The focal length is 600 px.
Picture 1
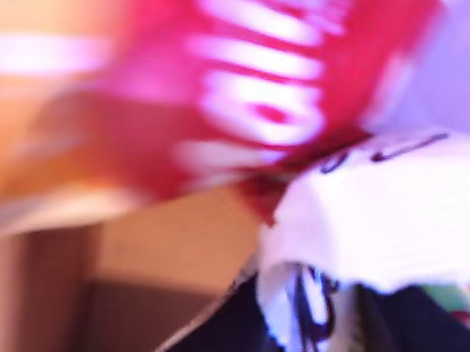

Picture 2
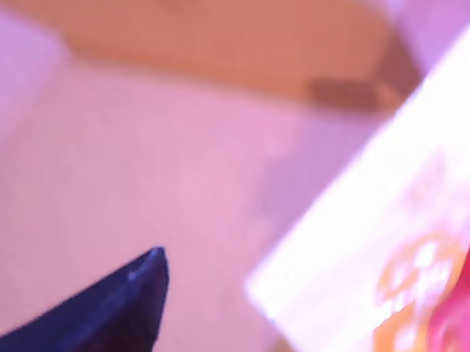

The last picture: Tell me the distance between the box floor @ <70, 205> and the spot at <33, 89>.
~3 inches

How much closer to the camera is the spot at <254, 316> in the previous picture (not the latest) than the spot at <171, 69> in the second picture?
9 inches

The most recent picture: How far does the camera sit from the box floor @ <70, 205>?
~13 inches

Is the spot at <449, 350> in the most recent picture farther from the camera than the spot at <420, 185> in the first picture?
yep

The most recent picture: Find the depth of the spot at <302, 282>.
~7 inches

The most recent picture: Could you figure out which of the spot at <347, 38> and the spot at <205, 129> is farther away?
the spot at <205, 129>

